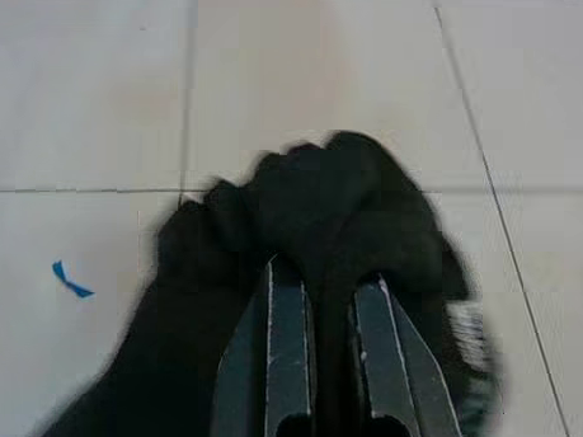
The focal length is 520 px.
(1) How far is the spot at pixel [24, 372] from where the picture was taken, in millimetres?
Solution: about 740 mm
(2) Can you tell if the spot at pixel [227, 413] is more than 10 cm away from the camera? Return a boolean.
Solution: false
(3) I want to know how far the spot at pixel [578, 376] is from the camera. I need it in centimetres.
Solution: about 81.5 cm
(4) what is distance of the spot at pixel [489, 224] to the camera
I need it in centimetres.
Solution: about 93.0 cm
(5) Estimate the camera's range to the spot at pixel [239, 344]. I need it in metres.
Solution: about 0.076 m
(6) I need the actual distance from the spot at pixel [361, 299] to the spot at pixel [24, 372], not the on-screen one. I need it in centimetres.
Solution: about 79.1 cm
